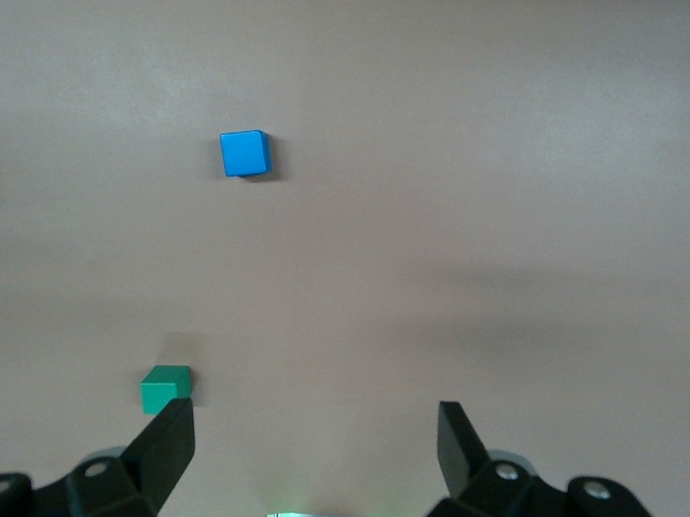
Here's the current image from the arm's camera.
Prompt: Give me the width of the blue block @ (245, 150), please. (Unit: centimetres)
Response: 5.3 centimeters

